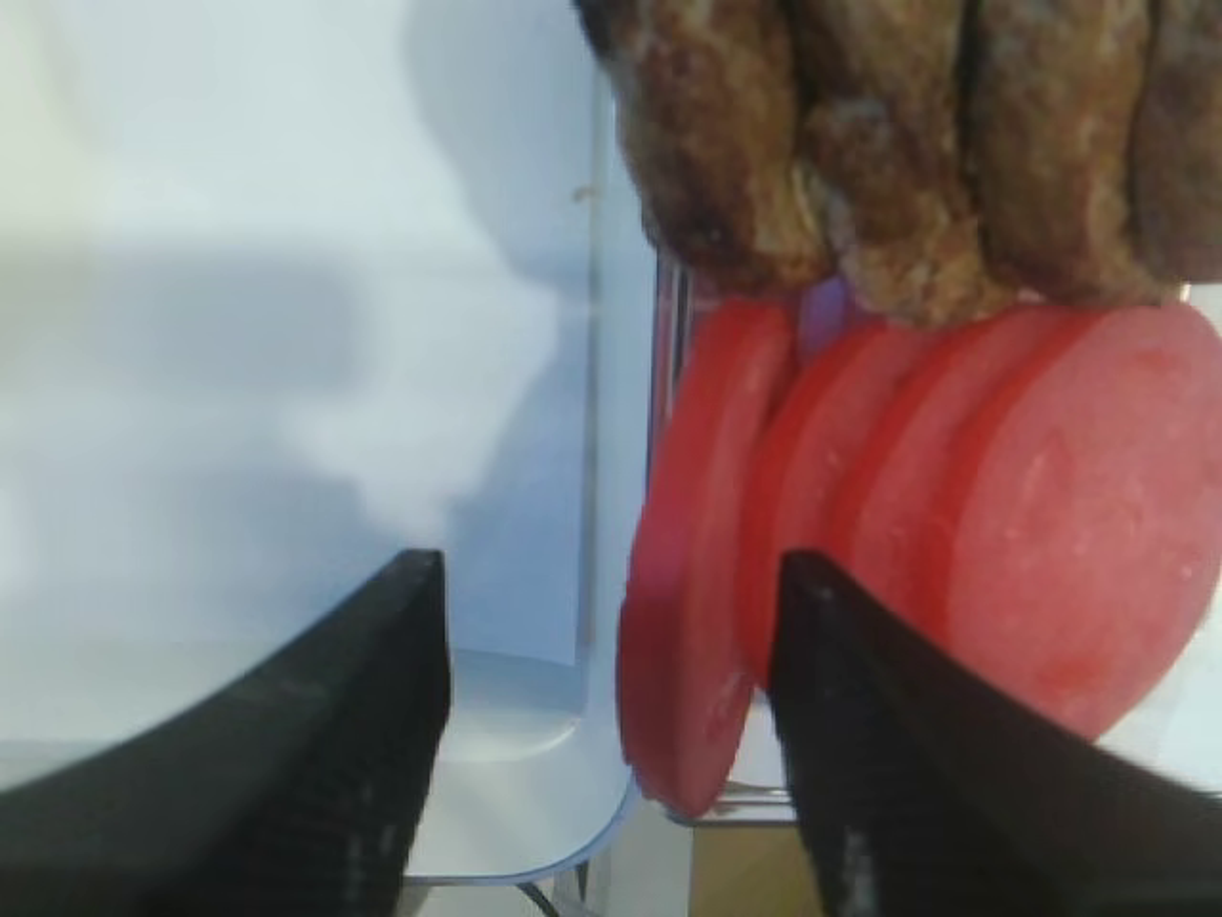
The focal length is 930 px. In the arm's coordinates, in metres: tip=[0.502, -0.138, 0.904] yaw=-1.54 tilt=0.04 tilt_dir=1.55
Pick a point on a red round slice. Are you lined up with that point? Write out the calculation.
Red round slice: pixel (812, 444)
Going straight down, the gripper lands at: (614, 687)
Error right in the image ≈ 0.029 m
Error up in the image ≈ 0.021 m
Image right, in the arm's axes = (cos(yaw), sin(yaw)) = (cos(-1.54), sin(-1.54)) = (0.031, -1.000)
Image up, in the arm's axes = (-sin(yaw), cos(yaw)) = (1.000, 0.031)
Move = error right × image right + error up × image up = 0.029 × (0.031, -1.000) + 0.021 × (1.000, 0.031) = (0.022, -0.028) m
New position = tip + move = (0.502, -0.138) + (0.022, -0.028) = (0.524, -0.166) m
Length of the move = √(0.022² + (-0.028)²) = 0.036 m
Lined up (within 0.02 m)? 0.036 ≥ 0.02, so no
